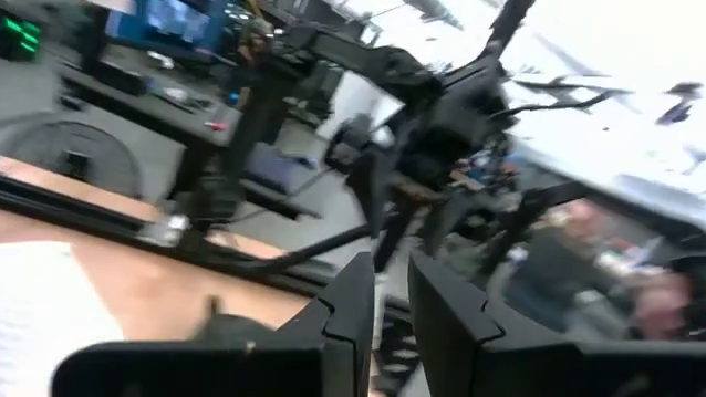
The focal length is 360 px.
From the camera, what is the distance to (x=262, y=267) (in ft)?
2.327

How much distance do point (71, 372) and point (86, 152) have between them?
2168 millimetres

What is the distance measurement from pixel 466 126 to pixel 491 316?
0.287 m

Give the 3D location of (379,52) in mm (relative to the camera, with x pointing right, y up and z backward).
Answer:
(32, 179, -439)

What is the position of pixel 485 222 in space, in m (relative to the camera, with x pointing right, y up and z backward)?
(0.132, -0.024, -0.355)

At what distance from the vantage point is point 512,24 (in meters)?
0.642

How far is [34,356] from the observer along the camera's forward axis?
0.251 m

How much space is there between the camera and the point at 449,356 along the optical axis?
72 millimetres

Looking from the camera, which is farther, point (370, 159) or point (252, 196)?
point (252, 196)

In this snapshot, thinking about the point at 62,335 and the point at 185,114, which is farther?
the point at 185,114

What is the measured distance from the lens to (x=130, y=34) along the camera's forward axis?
3.150 feet

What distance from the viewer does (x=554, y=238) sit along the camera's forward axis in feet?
9.869

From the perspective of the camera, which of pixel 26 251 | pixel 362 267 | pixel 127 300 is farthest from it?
pixel 127 300

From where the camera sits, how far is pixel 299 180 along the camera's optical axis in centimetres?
122.2

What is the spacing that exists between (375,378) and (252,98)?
0.508m

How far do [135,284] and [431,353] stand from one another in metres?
0.583

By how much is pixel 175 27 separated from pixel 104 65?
26.3 centimetres

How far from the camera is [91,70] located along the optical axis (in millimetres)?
960

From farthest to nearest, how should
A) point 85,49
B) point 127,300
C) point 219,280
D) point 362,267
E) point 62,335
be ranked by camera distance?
point 85,49 > point 219,280 > point 127,300 > point 62,335 > point 362,267

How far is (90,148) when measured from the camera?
176.0cm

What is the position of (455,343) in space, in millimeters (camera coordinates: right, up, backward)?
(20, -28, -68)

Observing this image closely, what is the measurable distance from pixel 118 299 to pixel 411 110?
47.4cm

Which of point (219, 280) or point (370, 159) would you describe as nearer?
point (370, 159)
